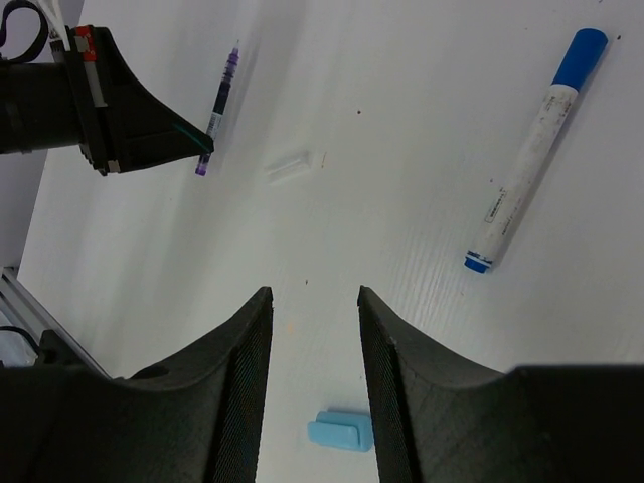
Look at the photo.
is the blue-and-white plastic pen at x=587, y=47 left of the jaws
No
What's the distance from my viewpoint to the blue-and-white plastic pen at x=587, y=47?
21.0 cm
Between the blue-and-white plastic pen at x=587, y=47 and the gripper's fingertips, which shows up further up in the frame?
The blue-and-white plastic pen at x=587, y=47
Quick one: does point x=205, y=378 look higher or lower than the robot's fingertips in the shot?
Lower
